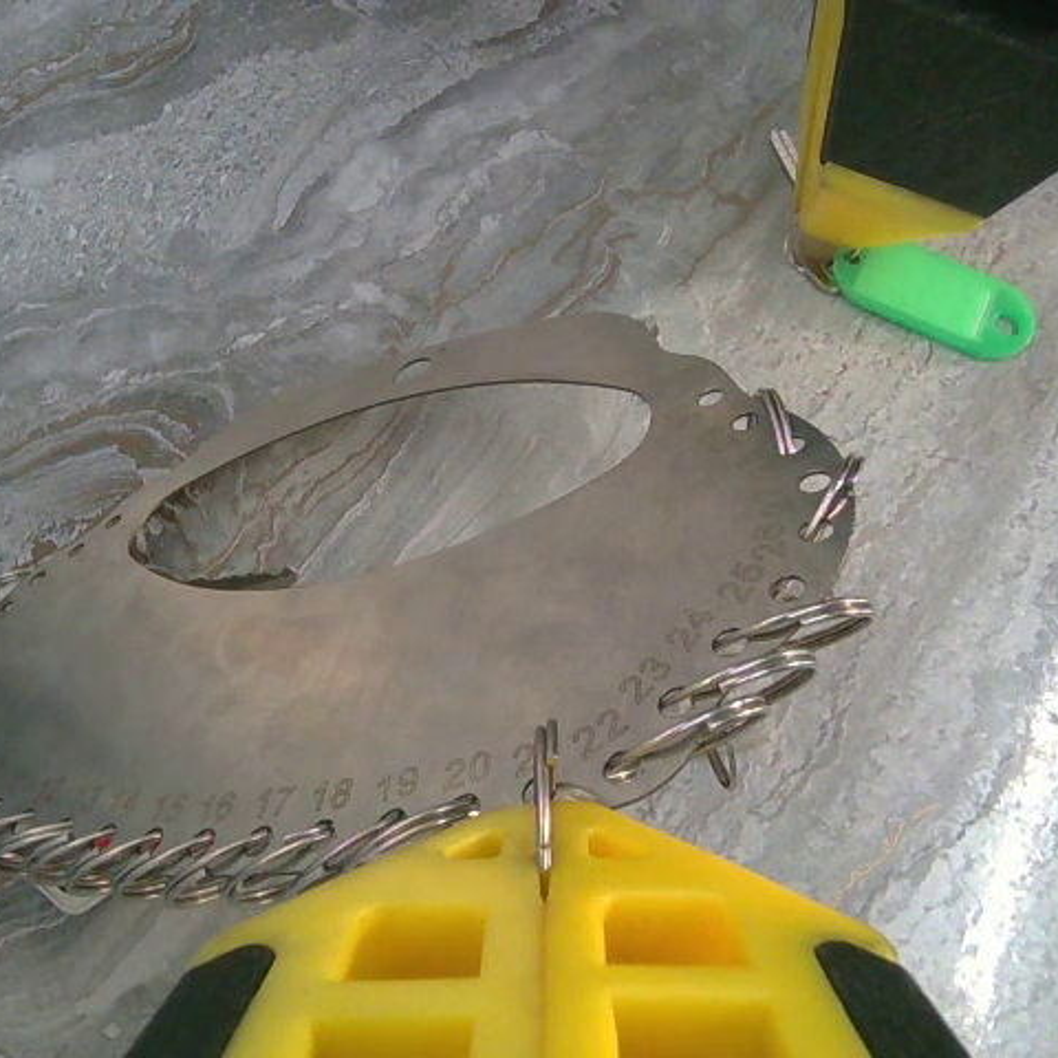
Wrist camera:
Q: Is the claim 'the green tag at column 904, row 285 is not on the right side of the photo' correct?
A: no
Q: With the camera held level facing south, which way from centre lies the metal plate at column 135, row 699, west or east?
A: east
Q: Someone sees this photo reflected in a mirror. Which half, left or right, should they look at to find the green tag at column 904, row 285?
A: left
